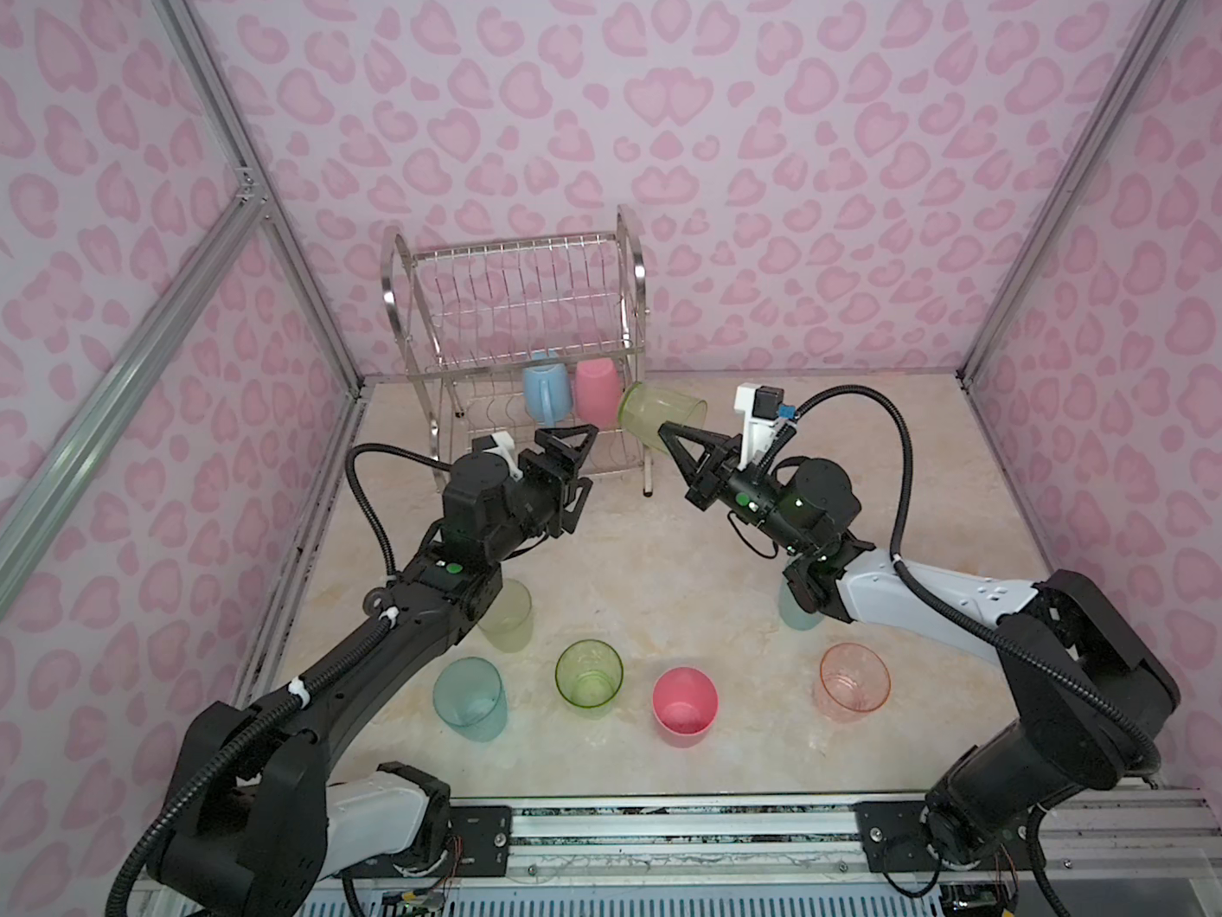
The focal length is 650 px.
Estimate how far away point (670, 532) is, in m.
1.017
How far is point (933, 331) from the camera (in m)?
1.200
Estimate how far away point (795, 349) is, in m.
1.228
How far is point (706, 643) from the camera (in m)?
0.904
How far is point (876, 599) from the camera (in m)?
0.612
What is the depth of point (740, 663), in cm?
88.8
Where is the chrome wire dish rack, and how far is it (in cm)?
(553, 306), 117.3 cm
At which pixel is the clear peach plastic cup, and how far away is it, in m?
(852, 681), 0.858 m
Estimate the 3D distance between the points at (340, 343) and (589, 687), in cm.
76.3
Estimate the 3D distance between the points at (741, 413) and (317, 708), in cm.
46.9
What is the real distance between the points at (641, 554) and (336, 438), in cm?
62.2
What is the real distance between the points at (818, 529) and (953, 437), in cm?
63.4
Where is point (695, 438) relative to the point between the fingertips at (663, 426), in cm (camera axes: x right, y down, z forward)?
3.5, 1.3, -2.9
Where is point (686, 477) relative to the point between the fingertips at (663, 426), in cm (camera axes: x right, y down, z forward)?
2.5, 5.9, -1.9
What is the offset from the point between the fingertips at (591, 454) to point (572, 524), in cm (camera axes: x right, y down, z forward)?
-2.0, 8.4, -2.8
